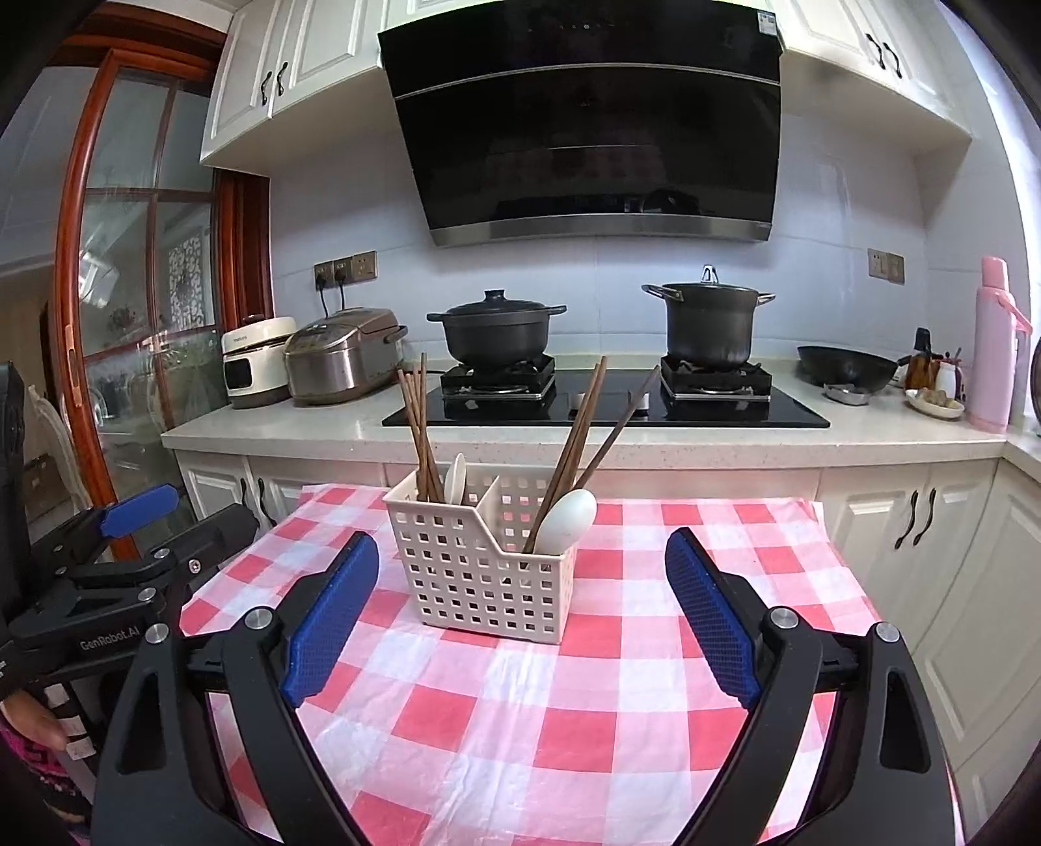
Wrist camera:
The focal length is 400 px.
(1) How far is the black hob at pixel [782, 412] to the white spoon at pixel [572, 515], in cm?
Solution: Roughly 54.7 cm.
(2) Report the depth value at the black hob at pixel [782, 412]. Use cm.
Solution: It's roughly 61.1 cm from the lens.
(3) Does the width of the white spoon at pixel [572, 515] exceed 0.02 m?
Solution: yes
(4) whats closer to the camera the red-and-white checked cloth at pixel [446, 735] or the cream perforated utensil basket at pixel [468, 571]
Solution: It's the red-and-white checked cloth.
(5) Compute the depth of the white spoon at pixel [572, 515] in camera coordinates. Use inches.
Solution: 11.1 in.
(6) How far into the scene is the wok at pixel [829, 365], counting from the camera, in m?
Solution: 0.761 m from the camera.
